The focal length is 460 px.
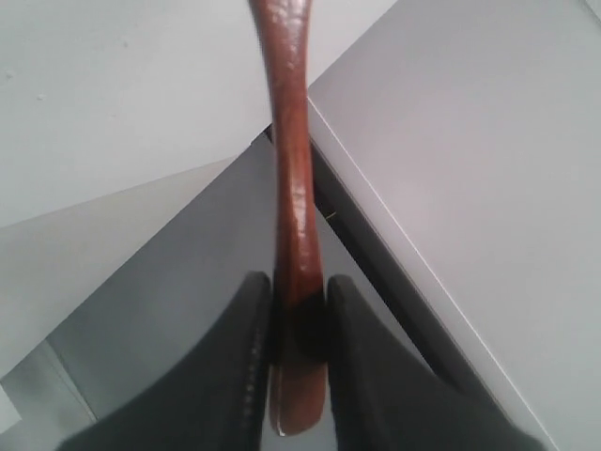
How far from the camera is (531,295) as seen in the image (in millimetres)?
855

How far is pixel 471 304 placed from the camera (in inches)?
35.75

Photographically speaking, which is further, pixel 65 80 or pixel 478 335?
pixel 478 335

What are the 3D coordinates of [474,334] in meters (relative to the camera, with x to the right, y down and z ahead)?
(0.347, 0.260, 0.923)

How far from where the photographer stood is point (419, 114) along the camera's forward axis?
2.797ft

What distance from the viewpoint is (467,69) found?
80.2cm

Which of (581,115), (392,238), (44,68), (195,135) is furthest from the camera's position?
(392,238)

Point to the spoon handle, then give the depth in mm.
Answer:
(290, 169), 106 mm

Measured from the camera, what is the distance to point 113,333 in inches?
42.37

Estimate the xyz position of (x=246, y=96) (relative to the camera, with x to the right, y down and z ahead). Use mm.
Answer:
(-58, -118, 512)

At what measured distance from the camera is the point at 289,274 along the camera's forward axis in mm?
110

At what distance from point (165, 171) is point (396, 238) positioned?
1.768 feet

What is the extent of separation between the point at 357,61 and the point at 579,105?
384 mm

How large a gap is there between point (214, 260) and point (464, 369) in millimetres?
576

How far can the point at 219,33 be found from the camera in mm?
364

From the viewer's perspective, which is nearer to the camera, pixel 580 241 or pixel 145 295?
pixel 580 241

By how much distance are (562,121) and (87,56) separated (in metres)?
0.751

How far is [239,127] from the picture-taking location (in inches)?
23.23
